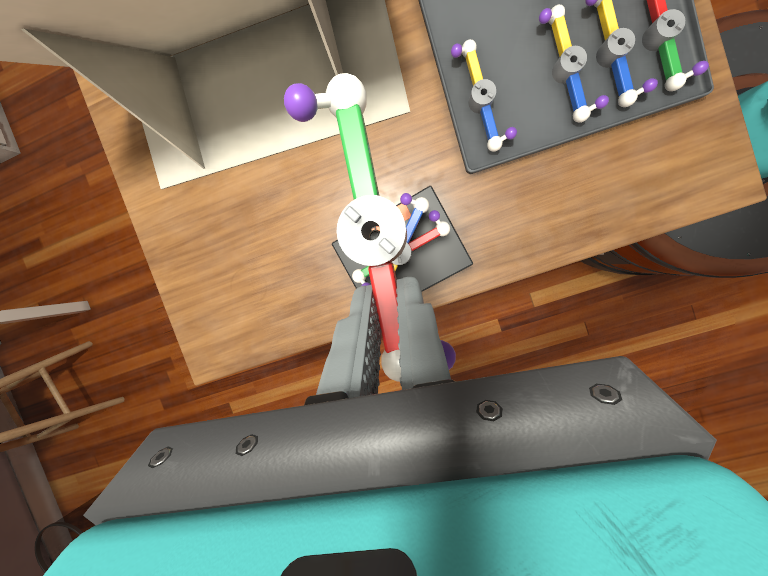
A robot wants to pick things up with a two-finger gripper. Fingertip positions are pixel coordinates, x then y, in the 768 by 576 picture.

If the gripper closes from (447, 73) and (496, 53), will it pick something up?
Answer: No

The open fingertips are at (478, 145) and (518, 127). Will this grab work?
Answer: No

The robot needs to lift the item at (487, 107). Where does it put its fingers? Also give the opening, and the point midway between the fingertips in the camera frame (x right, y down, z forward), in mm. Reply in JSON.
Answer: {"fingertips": [[462, 110], [499, 91]], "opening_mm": 55, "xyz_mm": [136, -262, 407]}

